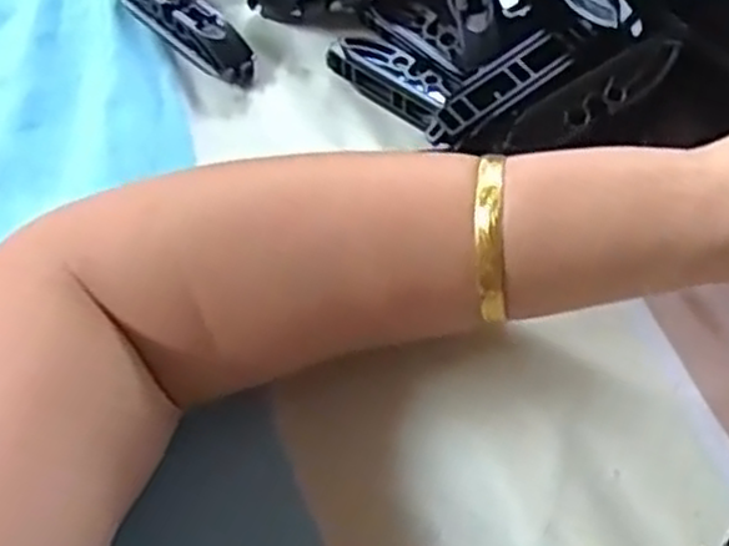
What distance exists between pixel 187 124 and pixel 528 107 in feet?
0.481

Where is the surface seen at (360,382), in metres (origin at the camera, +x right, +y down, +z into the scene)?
(0.000, 0.037, 0.312)

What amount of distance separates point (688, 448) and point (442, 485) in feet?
0.279

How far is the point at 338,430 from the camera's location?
310mm

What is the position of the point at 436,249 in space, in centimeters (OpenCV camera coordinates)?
(2.3, -0.7, 27.4)

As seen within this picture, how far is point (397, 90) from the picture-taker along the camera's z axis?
37.2cm

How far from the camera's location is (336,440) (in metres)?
0.309

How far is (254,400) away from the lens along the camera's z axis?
0.314 metres

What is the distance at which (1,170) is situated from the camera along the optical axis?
40.2 centimetres

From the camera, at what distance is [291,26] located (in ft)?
1.326

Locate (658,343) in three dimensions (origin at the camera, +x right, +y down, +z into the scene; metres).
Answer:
(0.106, 0.025, 0.316)

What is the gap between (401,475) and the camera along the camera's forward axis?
30.4cm

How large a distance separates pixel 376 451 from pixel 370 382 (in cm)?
2.3

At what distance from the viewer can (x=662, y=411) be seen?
30.7 centimetres

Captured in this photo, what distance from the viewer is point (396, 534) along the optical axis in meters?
0.299
